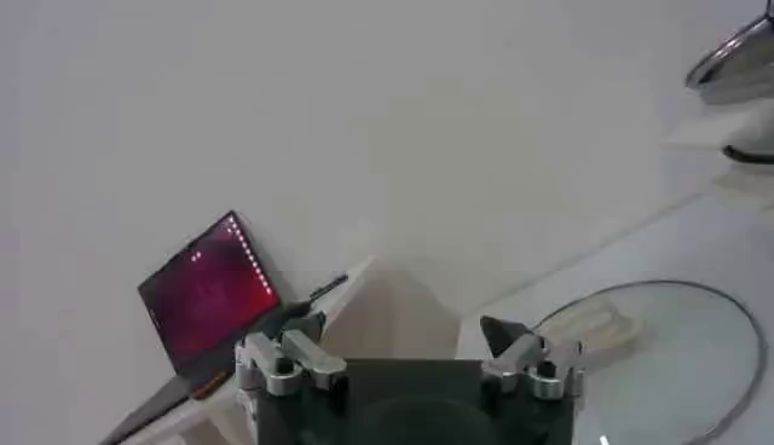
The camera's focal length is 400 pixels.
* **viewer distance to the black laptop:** 36.8 in.
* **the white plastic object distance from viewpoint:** 16.9 in.
